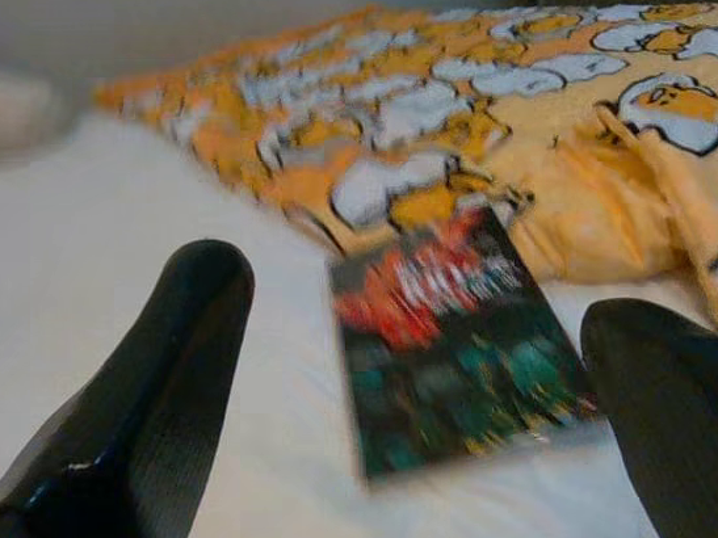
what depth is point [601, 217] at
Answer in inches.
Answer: Around 14.6 inches.
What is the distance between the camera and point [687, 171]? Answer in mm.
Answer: 347 millimeters, roughly.
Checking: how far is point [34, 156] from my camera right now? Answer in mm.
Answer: Its depth is about 905 millimeters.
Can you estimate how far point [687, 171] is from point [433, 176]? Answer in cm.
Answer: It's about 22.0 centimeters.
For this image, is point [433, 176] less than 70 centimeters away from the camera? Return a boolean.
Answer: True
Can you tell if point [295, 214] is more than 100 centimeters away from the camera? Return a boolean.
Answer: False
